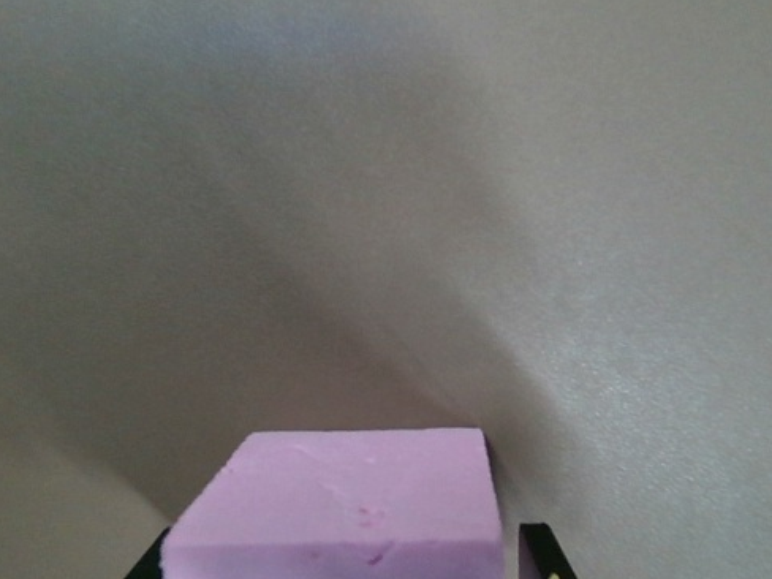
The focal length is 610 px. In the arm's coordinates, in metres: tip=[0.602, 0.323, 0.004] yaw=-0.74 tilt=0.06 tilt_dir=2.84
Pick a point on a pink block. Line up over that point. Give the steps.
Pink block: pixel (334, 565)
Spot straight below the gripper: (361, 527)
Gap right in the picture ~ 0.003 m
Gap up in the picture ~ 0.025 m (measured in the arm's xy plane; from this camera angle, the point appears below the landing spot)
Picture right, in the arm's axes = (cos(yaw), sin(yaw)) = (cos(-0.74), sin(-0.74)) = (0.738, -0.674)
Picture up, in the arm's axes = (-sin(yaw), cos(yaw)) = (0.674, 0.738)
Move = gap right * picture right + gap up * picture up = 0.003 * (0.738, -0.674) + 0.025 * (0.674, 0.738) = (0.019, 0.016) m
Goal = tip + move = (0.602, 0.323) + (0.019, 0.016) = (0.621, 0.339) m
Length of the move = sqrt(0.019**2 + 0.016**2) = 0.025 m
Lined up before moving (within 0.02 m)? 0.025 >= 0.02, so no
